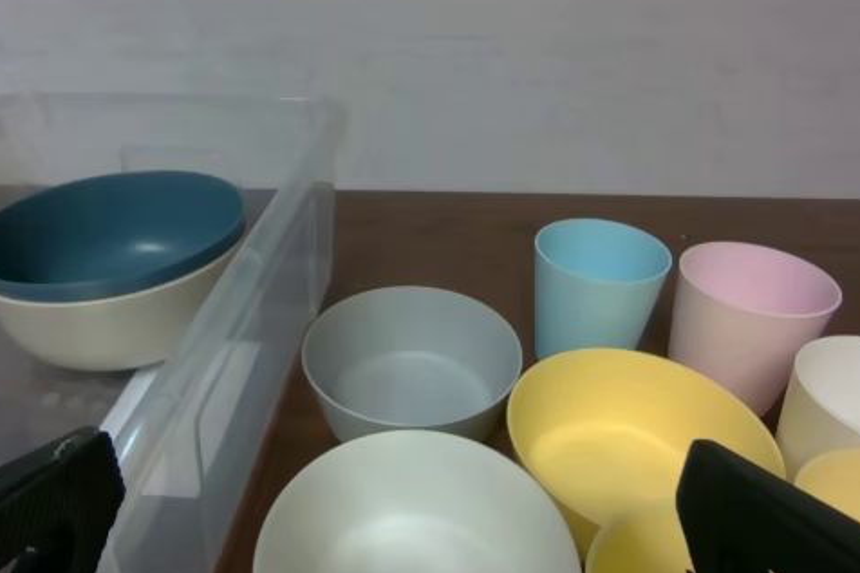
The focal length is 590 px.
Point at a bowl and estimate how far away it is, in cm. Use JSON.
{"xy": [414, 516], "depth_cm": 27.0}
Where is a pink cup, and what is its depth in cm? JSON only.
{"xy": [766, 317], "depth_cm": 28.7}
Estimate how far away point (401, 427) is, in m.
0.265
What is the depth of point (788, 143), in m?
0.576
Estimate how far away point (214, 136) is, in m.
0.426
